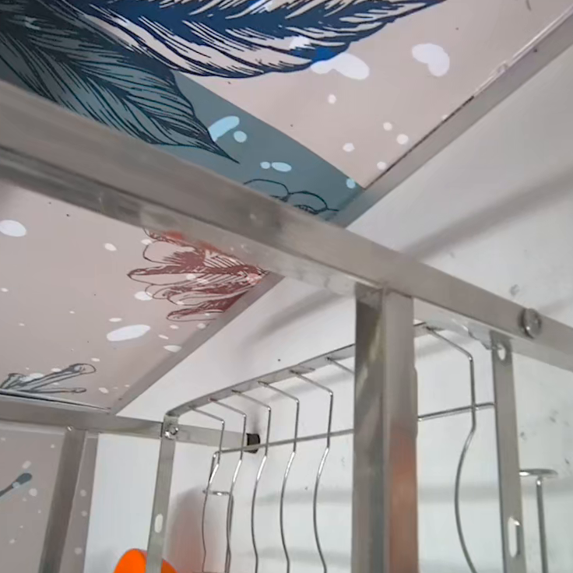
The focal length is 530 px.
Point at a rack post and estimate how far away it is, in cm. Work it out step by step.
Location: (383, 553)
Endpoints: (352, 543), (418, 544)
Size in the image = √((418 - 352)² + (544 - 543)²) = 66 px
Real size ≈ 1.7 cm
Distance from the camera = focal length × real size / size in the image = 530 × 1.7 / 66 = 13.7 cm
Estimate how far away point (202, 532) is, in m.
0.493
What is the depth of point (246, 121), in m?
0.393
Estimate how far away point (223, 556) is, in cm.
45.8
